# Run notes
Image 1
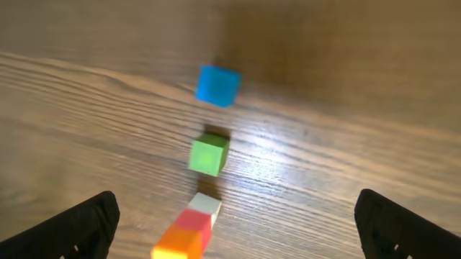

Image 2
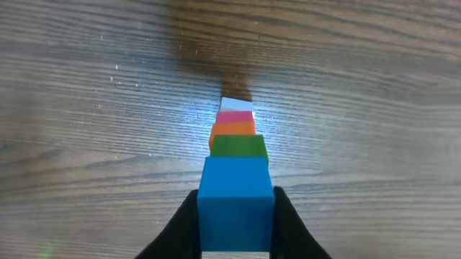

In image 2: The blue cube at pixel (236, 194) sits 2.2 cm from the gripper's fingertips.
